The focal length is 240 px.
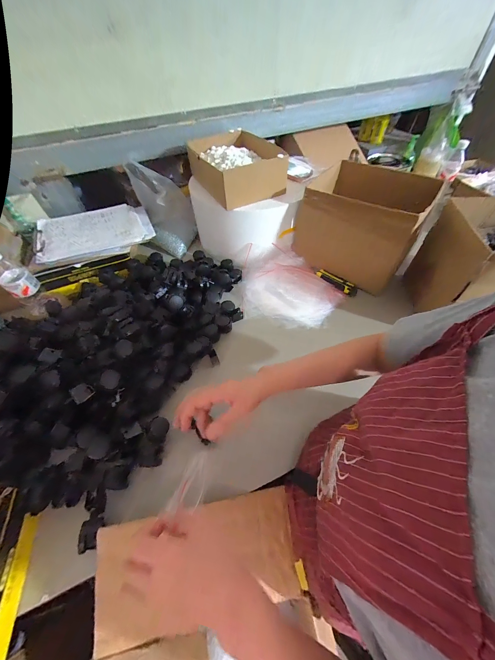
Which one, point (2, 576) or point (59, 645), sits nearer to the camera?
point (2, 576)

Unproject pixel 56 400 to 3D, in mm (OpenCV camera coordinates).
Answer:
(-371, 136, 465)

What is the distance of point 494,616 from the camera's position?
0.411 ft

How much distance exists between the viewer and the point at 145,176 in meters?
0.778

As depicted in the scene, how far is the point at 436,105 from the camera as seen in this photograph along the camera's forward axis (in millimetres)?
1118

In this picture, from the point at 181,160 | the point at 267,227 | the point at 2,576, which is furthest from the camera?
the point at 181,160

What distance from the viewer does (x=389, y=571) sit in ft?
0.564

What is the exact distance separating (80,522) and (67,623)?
0.231 m

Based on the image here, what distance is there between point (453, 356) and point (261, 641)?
33.1 cm

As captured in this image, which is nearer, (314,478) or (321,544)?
(321,544)

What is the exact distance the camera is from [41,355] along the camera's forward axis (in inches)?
20.14

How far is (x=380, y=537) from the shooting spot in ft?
0.617

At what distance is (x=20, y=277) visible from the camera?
622mm

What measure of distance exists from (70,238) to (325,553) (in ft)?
3.171

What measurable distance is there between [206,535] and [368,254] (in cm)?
70.9

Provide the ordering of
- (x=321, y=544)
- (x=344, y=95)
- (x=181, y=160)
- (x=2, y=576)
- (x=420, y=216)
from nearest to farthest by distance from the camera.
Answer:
(x=321, y=544)
(x=2, y=576)
(x=420, y=216)
(x=344, y=95)
(x=181, y=160)

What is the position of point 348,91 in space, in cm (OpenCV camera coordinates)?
(38.0, -89.6, 90.3)

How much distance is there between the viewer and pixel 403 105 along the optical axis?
1.084 meters

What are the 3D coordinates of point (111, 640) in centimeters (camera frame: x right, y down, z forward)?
(-20.0, 45.8, 35.4)

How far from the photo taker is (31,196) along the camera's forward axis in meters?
0.790

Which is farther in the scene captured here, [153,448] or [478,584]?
[153,448]

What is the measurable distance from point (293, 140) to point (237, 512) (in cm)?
132.1

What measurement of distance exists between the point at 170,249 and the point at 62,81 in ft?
2.436
